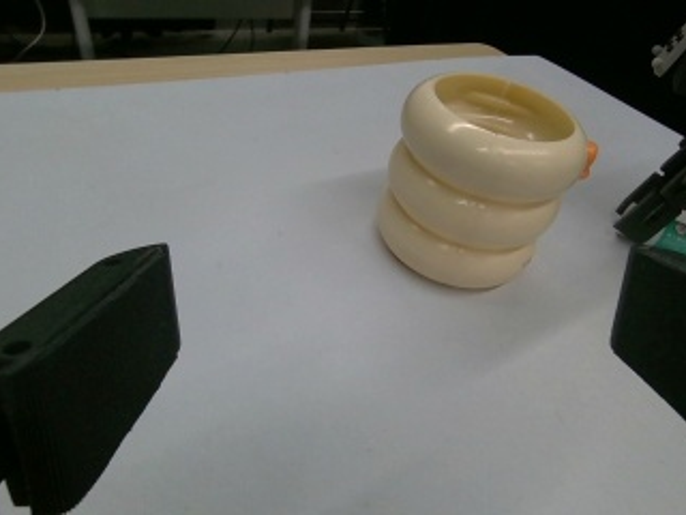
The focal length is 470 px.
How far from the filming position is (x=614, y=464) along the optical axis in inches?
8.43

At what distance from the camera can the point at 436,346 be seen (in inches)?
9.80

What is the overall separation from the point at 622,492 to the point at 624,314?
0.17 m

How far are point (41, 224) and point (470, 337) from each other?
9.88 inches

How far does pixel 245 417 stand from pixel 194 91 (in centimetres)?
30.9

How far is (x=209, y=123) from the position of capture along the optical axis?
1.235ft

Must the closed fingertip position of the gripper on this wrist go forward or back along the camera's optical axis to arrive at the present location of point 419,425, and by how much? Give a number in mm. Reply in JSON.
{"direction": "forward", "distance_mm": 103}

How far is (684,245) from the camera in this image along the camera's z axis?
12.73 inches

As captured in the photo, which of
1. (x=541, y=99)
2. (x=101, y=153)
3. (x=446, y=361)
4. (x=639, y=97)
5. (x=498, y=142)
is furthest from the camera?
(x=639, y=97)

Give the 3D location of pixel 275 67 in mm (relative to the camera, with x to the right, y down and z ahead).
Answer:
(-74, -209, 516)

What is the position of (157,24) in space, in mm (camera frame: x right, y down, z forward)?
(-754, -948, 1923)

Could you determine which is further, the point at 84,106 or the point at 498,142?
the point at 84,106

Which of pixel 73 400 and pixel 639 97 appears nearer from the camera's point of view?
pixel 73 400

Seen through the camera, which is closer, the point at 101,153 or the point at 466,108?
the point at 466,108

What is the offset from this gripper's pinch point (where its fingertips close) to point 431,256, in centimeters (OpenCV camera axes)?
(3.6, -0.3, 15.3)

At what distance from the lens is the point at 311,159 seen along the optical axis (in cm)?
36.2

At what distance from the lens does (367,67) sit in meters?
0.51

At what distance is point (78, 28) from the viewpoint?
1.42 metres

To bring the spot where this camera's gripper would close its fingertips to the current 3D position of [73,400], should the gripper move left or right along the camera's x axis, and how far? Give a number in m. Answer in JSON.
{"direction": "left", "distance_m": 0.051}

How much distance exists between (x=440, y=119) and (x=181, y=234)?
164 mm

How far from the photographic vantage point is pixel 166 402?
0.21 metres

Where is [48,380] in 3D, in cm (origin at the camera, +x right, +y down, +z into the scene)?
(-3.6, 1.5, 5.9)

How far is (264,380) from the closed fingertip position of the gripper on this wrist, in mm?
133

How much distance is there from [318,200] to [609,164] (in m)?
0.30

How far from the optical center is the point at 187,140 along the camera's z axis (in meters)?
0.35

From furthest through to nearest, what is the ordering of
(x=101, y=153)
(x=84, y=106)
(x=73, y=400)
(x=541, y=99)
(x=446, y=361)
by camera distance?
(x=84, y=106)
(x=101, y=153)
(x=541, y=99)
(x=446, y=361)
(x=73, y=400)

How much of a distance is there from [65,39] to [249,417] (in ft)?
6.75
